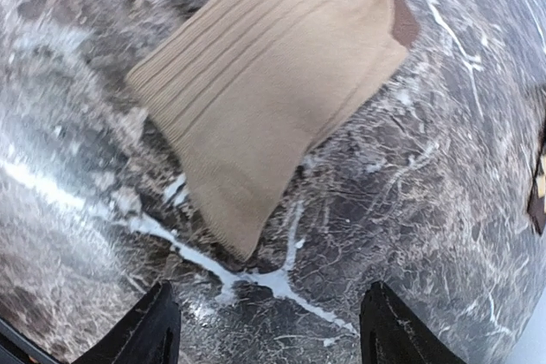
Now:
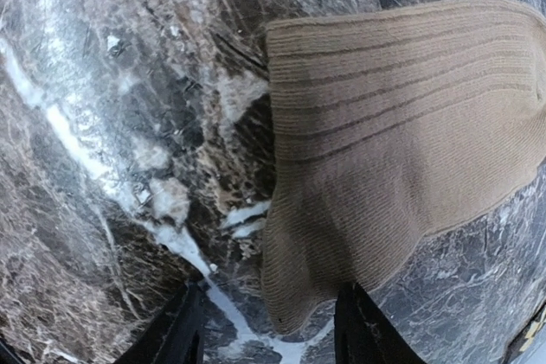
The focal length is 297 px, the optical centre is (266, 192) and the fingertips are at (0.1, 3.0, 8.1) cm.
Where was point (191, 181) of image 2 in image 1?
[133, 182]
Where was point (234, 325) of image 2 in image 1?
[213, 273]
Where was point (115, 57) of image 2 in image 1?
[63, 138]
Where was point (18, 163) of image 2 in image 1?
[35, 224]
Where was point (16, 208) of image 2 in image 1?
[43, 253]
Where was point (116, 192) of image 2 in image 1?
[95, 210]
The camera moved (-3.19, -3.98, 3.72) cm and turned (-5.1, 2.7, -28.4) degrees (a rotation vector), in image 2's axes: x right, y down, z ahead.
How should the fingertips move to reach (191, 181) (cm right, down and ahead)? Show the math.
Same point in image 1: (133, 182)
Lens distortion: too large to triangulate
Estimated depth ≈ 7.9 cm
Right of the camera = (x - centre x) * depth / focal length = (191 - 266) * 7.9 / 297 = -2.0 cm
Down from the camera = (y - centre y) * depth / focal length = (181 - 192) * 7.9 / 297 = -0.3 cm
Offset = (right, down, depth) - fingertips = (-2.0, -0.3, 7.9) - (0.1, 3.0, 8.1) = (-2.1, -3.3, -0.2) cm
Is that point where the fingertips would close? no
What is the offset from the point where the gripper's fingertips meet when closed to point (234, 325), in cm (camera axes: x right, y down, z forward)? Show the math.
Same point in image 1: (213, 273)
Lens distortion: too large to triangulate
Estimated depth ≈ 10.0 cm
Right of the camera ≈ -1.2 cm
Down from the camera ≈ 4.8 cm
Offset = (right, down, depth) - fingertips = (-1.2, 4.8, 10.0) - (0.1, 3.0, 8.1) = (-1.3, 1.8, 1.9) cm
Is that point where the fingertips would close? no
